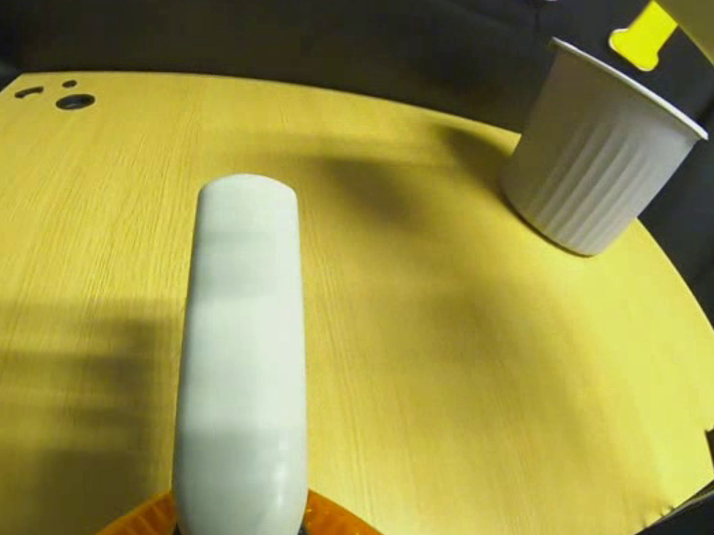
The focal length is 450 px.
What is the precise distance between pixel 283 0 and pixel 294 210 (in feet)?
1.743

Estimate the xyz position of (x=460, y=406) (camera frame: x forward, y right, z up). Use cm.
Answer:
(30.4, 8.2, -11.2)

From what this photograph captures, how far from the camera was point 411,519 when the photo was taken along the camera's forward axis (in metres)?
0.230

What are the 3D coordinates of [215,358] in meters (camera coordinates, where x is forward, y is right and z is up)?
(0.113, -0.038, -0.029)

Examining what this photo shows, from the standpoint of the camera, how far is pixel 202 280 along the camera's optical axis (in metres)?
0.127

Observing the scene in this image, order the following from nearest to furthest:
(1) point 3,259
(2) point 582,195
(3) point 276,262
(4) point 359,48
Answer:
(3) point 276,262, (1) point 3,259, (2) point 582,195, (4) point 359,48

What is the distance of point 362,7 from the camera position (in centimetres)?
52.8

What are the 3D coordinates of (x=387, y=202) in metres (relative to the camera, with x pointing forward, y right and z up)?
(0.461, 0.034, 0.077)

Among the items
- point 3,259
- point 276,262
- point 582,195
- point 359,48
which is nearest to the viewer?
point 276,262

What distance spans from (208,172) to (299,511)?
392 mm

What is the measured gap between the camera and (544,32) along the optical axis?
0.568 m

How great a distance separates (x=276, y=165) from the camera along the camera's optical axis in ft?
1.502

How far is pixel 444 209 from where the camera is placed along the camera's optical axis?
0.485 metres

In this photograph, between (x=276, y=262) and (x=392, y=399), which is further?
(x=392, y=399)

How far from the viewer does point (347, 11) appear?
53.2 centimetres

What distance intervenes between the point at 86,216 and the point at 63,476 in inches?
9.99

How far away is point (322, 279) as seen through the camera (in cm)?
35.4

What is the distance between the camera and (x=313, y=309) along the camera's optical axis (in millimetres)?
328

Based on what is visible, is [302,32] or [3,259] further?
[302,32]

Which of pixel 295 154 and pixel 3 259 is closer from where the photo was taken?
pixel 3 259

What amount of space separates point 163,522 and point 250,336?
6.9cm

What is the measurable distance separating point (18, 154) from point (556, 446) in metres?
0.619

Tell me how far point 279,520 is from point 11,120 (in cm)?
60.7
